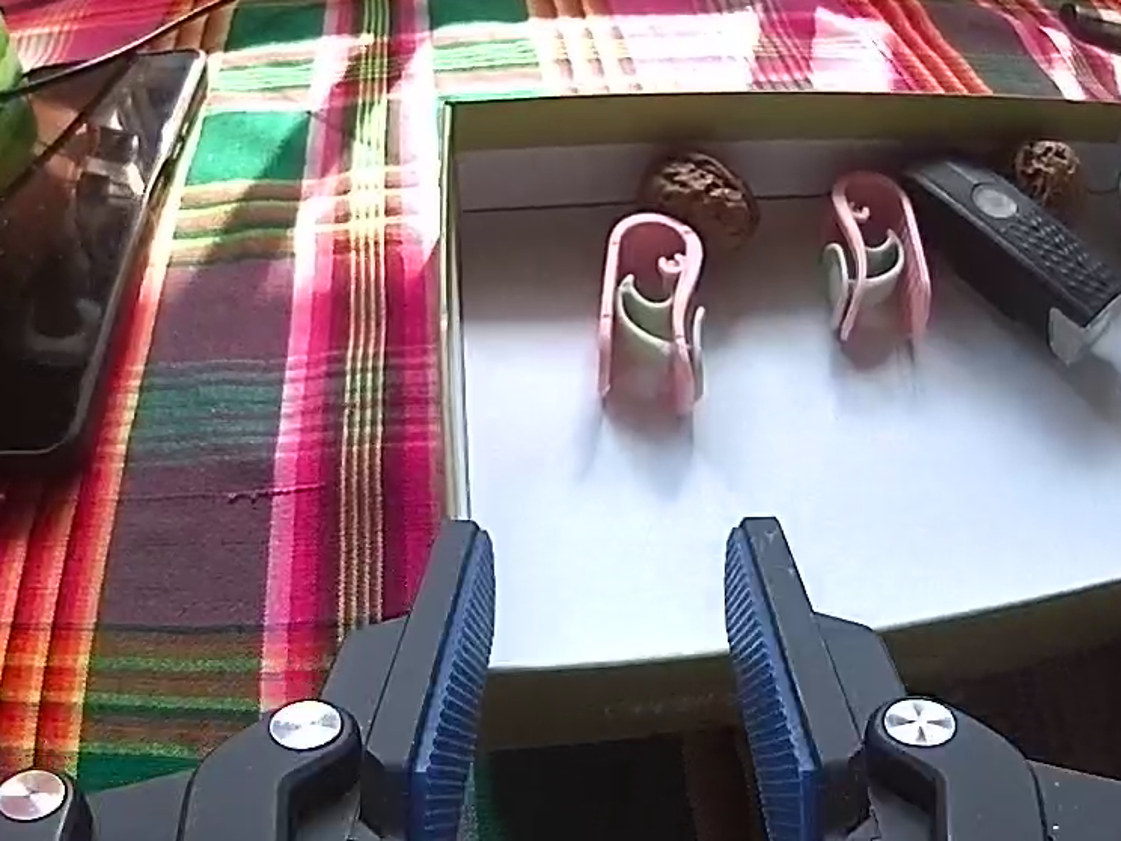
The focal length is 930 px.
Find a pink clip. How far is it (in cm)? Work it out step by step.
Pixel: (653, 255)
Edges: (598, 313), (702, 313)
Size in pixels = 702 - 598 = 104 px
Real size ≈ 2.3 cm
Depth = focal length * real size / size in pixels = 930 * 2.3 / 104 = 20.6 cm
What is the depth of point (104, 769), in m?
0.139
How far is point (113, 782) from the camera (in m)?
0.137
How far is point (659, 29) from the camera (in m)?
0.320
